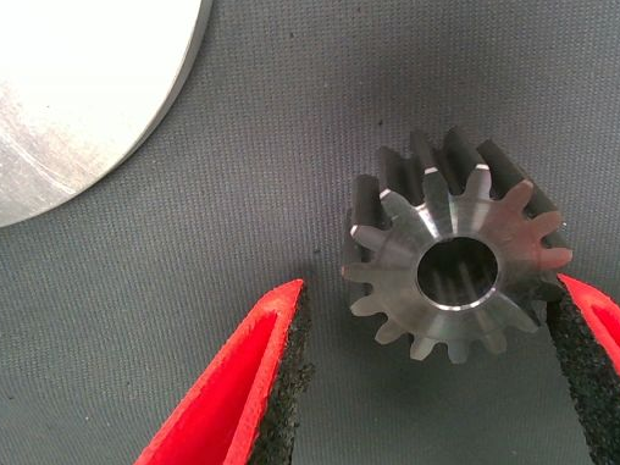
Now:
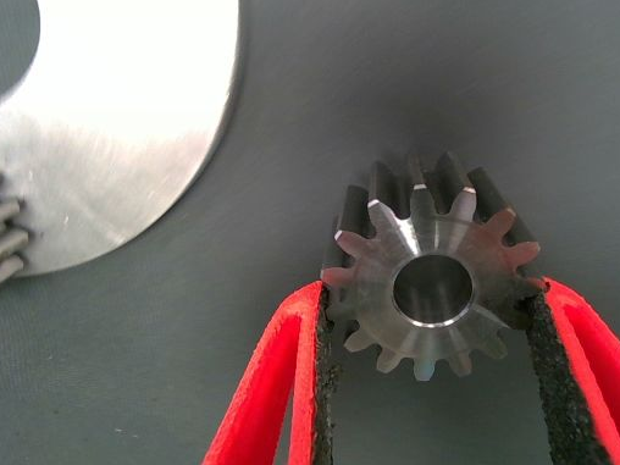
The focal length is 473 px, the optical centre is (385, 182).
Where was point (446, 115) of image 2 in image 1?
[483, 30]
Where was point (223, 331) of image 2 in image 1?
[207, 303]
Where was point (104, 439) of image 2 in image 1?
[72, 428]
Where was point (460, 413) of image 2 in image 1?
[489, 396]
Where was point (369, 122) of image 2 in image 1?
[385, 39]
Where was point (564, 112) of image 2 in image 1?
out of view
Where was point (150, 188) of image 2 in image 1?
[105, 124]
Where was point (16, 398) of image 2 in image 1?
out of view
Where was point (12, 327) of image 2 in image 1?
out of view
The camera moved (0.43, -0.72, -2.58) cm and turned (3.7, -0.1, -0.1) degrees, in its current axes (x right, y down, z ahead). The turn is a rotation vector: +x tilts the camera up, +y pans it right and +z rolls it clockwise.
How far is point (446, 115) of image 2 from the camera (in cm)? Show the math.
Same point in image 1: (483, 30)
Lens distortion: small
With the camera's turn undone = (483, 30) rotated by (-3.7, 0.1, 0.1) degrees = (482, 63)
Shift in y = 63 - 115 = -52 px
Pixels from centre = 63 - 182 = -119 px
Depth = (focal length * move down - pixels from centre * move ahead) / shift = (473 * (-0.72) - (-119) * (-2.58)) / (-52) = (-340.56 - 307.02) / (-52) = -647.58 / (-52) = 12.5 cm
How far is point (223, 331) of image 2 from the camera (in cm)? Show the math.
Same point in image 1: (207, 303)
Lens distortion: small
With the camera's turn undone = (207, 303) rotated by (-3.7, 0.1, 0.1) degrees = (204, 336)
Shift in x = 204 - 223 = -19 px
Pixels from centre = 204 - 385 = -181 px
Depth = (focal length * move right - pixels from centre * move ahead) / shift = (473 * 0.43 - (-181) * (-2.58)) / (-19) = (203.39 - 466.98) / (-19) = -263.59 / (-19) = 13.9 cm
